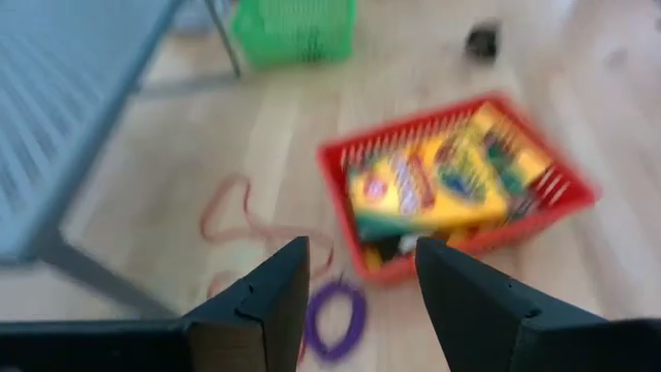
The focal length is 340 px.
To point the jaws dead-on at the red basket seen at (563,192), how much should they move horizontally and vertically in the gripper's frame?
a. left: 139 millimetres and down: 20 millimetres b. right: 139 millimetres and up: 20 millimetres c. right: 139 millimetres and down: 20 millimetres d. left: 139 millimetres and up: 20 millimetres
c. right: 139 millimetres and down: 20 millimetres
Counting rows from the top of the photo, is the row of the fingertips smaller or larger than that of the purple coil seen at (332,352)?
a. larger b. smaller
b. smaller
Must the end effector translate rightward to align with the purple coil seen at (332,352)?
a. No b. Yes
a. No
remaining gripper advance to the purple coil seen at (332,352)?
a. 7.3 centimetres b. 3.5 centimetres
a. 7.3 centimetres
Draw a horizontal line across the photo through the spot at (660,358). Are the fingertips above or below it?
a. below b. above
b. above
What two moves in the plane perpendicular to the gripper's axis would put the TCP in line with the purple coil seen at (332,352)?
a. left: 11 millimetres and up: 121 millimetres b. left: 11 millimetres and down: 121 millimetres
b. left: 11 millimetres and down: 121 millimetres
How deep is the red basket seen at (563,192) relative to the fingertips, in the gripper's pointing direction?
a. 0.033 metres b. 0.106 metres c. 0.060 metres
b. 0.106 metres
